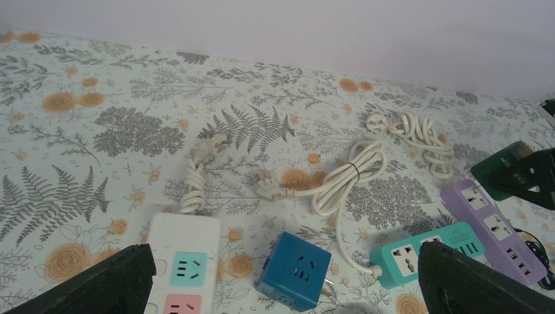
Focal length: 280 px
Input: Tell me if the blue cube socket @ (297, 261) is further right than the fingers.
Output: Yes
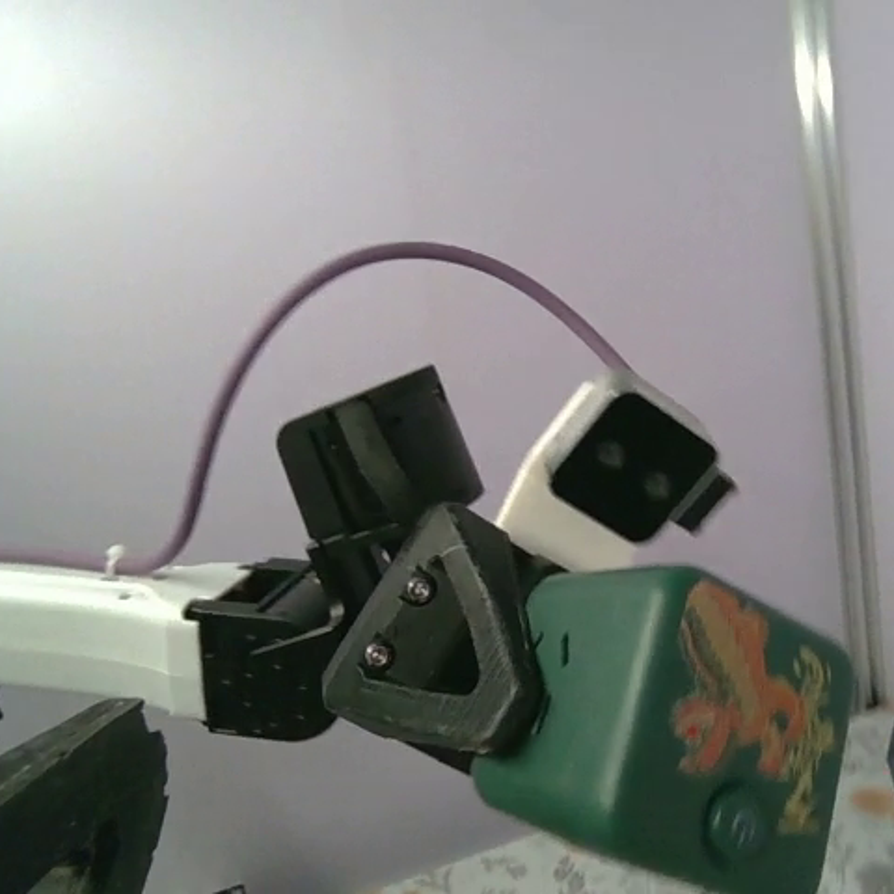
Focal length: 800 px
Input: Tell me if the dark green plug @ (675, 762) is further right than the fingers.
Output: Yes
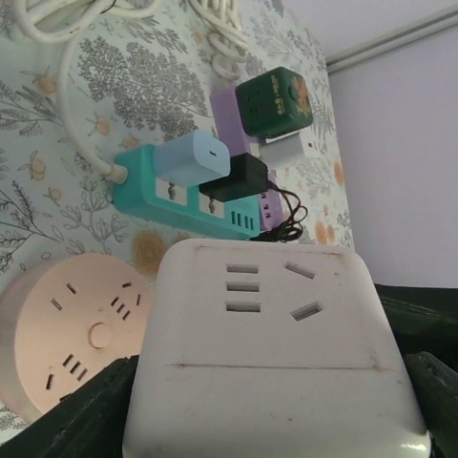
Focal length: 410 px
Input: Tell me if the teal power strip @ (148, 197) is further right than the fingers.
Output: No
